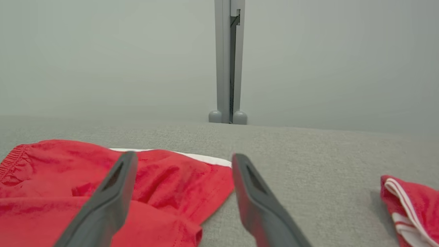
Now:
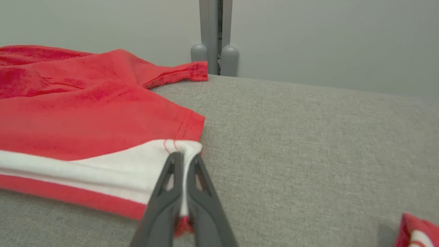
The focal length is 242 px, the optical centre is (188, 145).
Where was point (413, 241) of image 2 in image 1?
[387, 181]
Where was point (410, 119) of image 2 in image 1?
[379, 141]
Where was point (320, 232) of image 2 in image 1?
[335, 196]
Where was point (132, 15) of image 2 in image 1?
[164, 91]
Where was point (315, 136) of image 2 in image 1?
[319, 151]
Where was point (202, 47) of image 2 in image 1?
[218, 112]
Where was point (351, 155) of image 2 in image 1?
[345, 159]
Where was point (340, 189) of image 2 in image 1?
[342, 176]
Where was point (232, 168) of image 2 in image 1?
[271, 168]
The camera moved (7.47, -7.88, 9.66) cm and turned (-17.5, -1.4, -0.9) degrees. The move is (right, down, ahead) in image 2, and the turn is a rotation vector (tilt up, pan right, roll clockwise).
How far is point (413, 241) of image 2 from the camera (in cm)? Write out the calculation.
In image 1: (387, 181)
Lens distortion: too large to triangulate
Estimated depth ≈ 12.0 cm
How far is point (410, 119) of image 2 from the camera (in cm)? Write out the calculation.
In image 1: (379, 141)
Lens distortion: too large to triangulate
Estimated depth ≈ 22.2 cm
